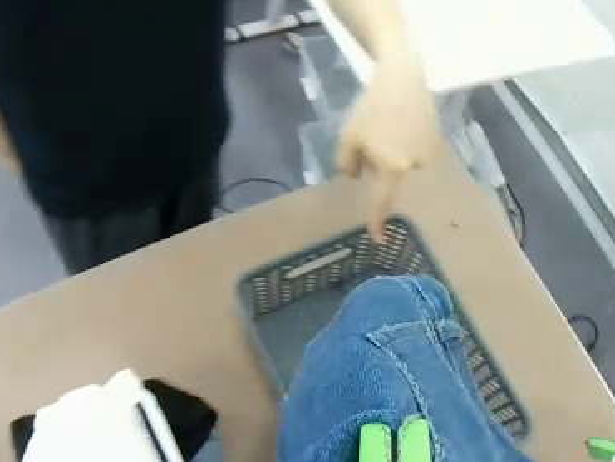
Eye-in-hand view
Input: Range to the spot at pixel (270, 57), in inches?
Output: 85.8 in.
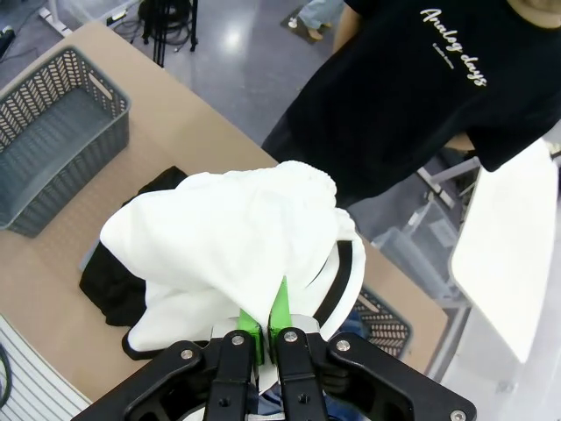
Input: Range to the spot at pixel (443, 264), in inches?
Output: 71.0 in.
